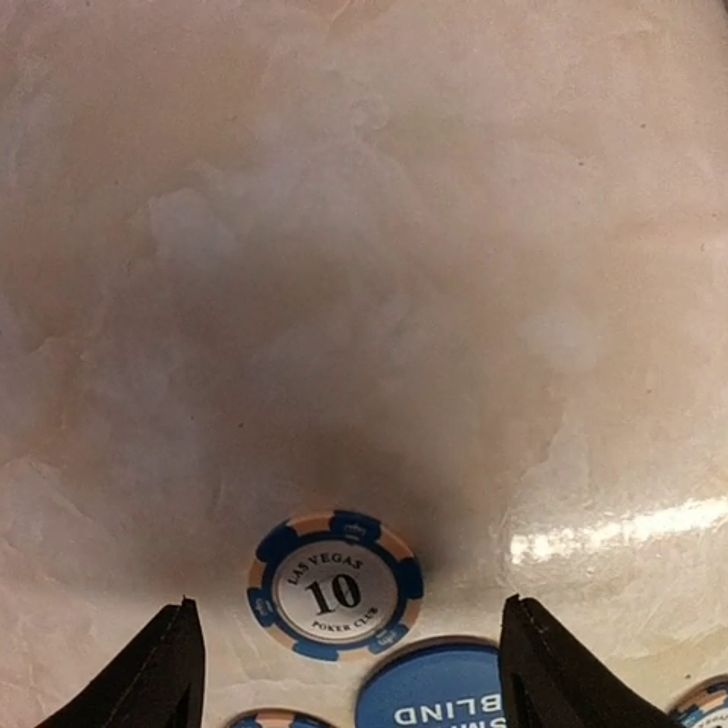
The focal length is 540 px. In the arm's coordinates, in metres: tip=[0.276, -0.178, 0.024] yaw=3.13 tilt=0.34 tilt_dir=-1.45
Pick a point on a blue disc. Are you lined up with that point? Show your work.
Blue disc: at (440, 686)
Going straight down, the gripper lands at: (352, 580)
Error right in the image ≈ 0.021 m
Error up in the image ≈ -0.031 m
Image right, in the arm's axes = (cos(yaw), sin(yaw)) = (cos(3.13), sin(3.13)) = (-1.000, 0.012)
Image up, in the arm's axes = (-sin(yaw), cos(yaw)) = (-0.012, -1.000)
Move = error right × image right + error up × image up = 0.021 × (-1.000, 0.012) + (-0.031) × (-0.012, -1.000) = (-0.021, 0.031) m
New position = tip + move = (0.276, -0.178) + (-0.021, 0.031) = (0.255, -0.147) m
Distance to move = √((-0.021)² + 0.031²) = 0.037 m
Lined up (within 0.02 m)? 0.037 ≥ 0.02, so no
